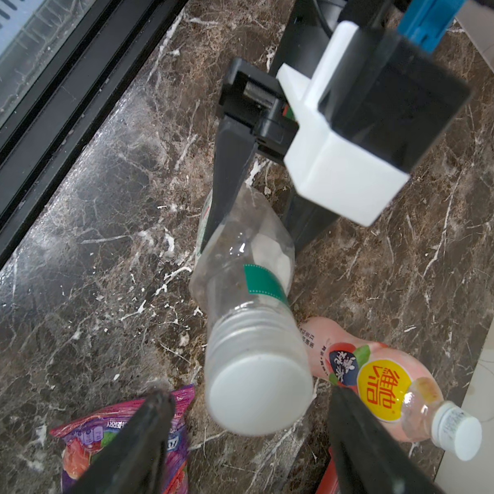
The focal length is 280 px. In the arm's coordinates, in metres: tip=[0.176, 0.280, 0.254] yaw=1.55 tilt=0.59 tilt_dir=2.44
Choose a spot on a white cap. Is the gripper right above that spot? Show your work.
White cap: at (259, 397)
Spot straight below the gripper: (252, 401)
Error right in the picture ≈ 0.002 m
Error up in the picture ≈ 0.001 m
Picture right, in the arm's axes = (cos(yaw), sin(yaw)) = (cos(1.55), sin(1.55)) = (0.021, 1.000)
Picture up, in the arm's axes = (-sin(yaw), cos(yaw)) = (-1.000, 0.021)
Move = error right × picture right + error up × picture up = 0.002 × (0.021, 1.000) + 0.001 × (-1.000, 0.021) = (-0.001, 0.002) m
Target = tip + move = (0.176, 0.280) + (-0.001, 0.002) = (0.175, 0.282) m
Distance to move = √((-0.001)² + 0.002²) = 0.002 m
Lined up (within 0.02 m)? 0.002 < 0.02, so yes
